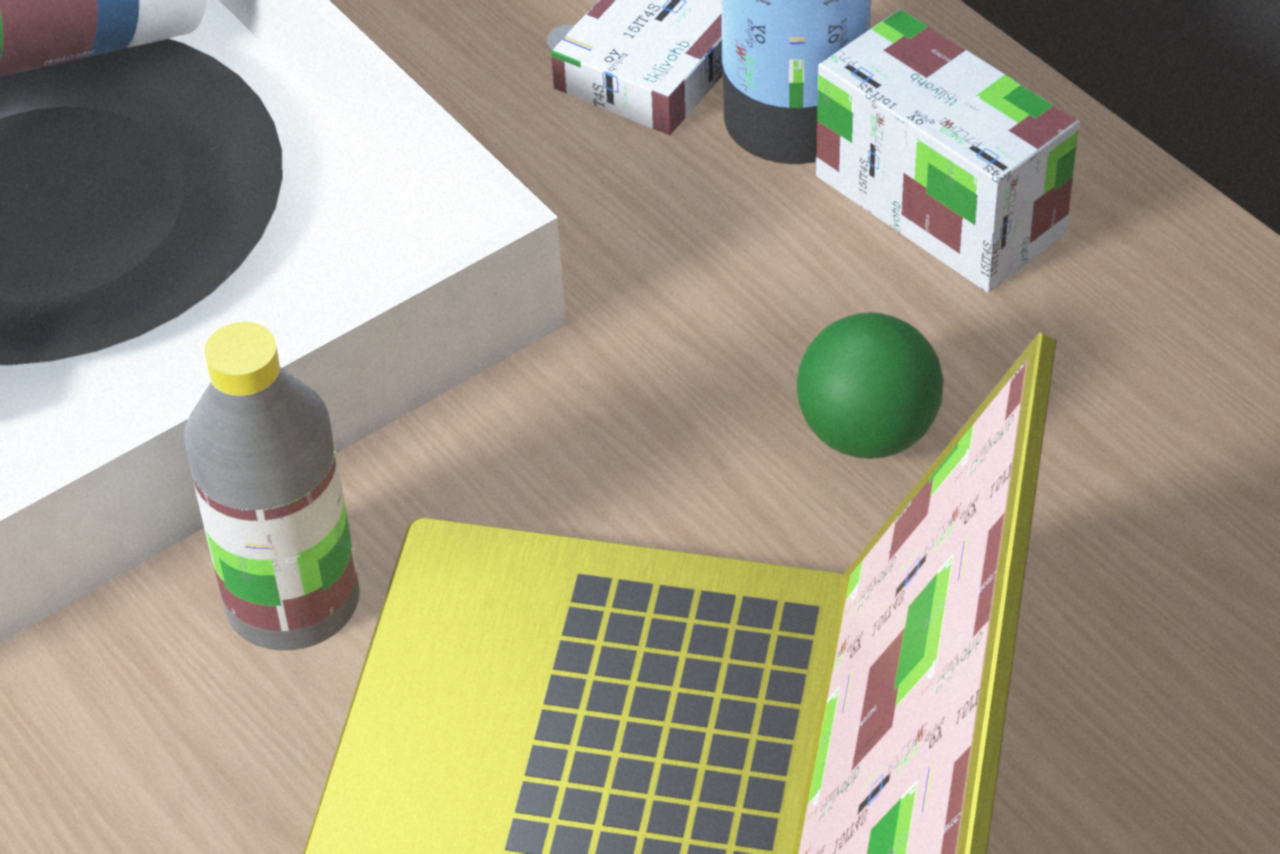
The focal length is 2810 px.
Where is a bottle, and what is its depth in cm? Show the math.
Pixel: (270, 495)
Edge pixels: (198, 499), (338, 471)
Size in the image = √((338 − 198)² + (499 − 471)²) = 143 px
Real size ≈ 6.1 cm
Depth = focal length × real size / size in the image = 2810 × 6.1 / 143 = 119.9 cm
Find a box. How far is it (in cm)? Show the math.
Pixel: (945, 149)
Edge pixels: (819, 64), (1066, 228)
Size in the image = √((1066 − 819)² + (228 − 64)²) = 296 px
Real size ≈ 15.0 cm
Depth = focal length × real size / size in the image = 2810 × 15.0 / 296 = 142.4 cm
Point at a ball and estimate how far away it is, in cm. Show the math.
Pixel: (870, 385)
Edge pixels: (797, 385), (943, 385)
Size in the image = 943 − 797 = 146 px
Real size ≈ 6.7 cm
Depth = focal length × real size / size in the image = 2810 × 6.7 / 146 = 129.0 cm
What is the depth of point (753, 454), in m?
1.336
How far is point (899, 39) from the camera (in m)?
1.409
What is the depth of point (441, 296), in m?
1.322
